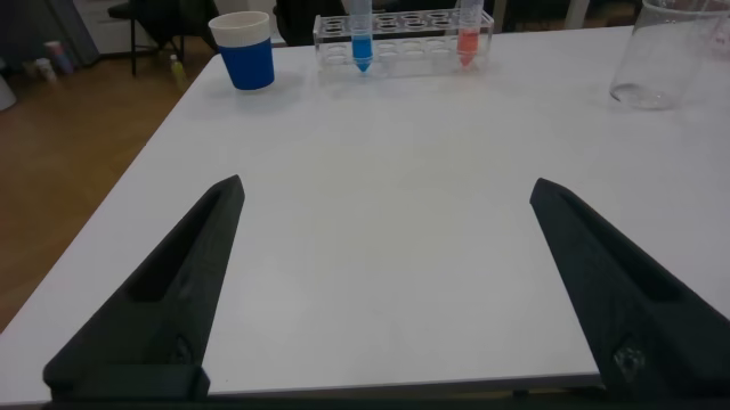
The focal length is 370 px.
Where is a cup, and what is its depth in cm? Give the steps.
Location: (240, 29)
Edges: (220, 53), (270, 48)
Size in the image = sqrt((270 - 220)^2 + (53 - 48)^2) = 50 px
Physical size ≈ 6.4 cm
Depth = focal length * physical size / size in the image = 370 * 6.4 / 50 = 47.4 cm
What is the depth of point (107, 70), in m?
2.597
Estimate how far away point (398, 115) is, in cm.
44.4
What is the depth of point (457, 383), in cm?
21.5
